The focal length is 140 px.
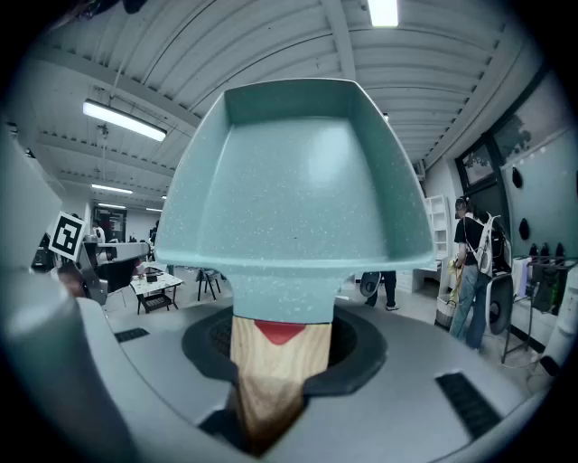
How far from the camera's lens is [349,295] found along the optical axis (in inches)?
102.86

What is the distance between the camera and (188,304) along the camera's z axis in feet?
7.110
